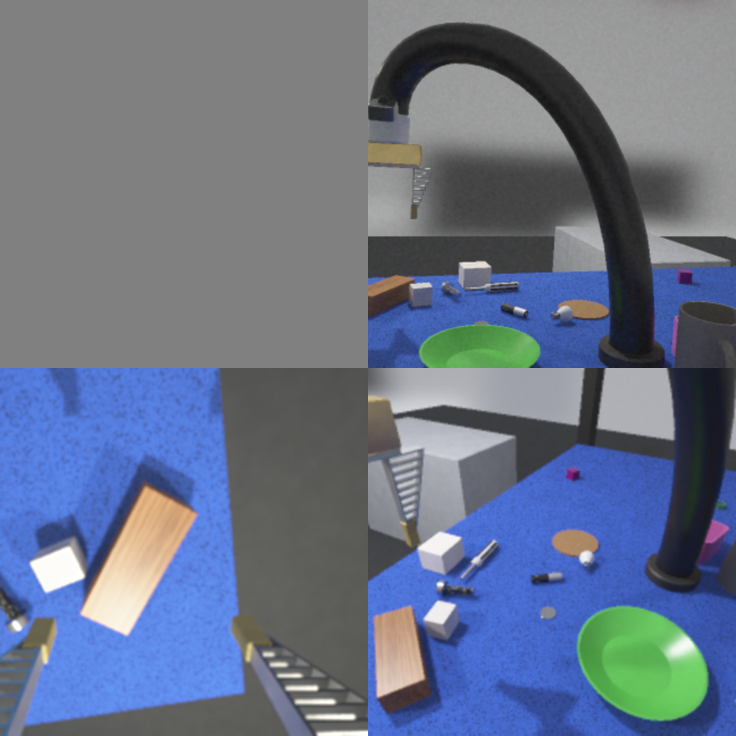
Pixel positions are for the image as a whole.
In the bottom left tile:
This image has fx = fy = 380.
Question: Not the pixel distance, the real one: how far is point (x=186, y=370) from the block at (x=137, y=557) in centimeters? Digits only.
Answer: 13.7

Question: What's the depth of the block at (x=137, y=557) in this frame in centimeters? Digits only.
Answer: 28.6

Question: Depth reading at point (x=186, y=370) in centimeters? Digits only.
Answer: 28.8

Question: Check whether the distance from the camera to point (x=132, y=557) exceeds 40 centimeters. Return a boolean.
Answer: False

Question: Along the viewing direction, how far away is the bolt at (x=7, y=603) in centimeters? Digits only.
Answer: 30.0

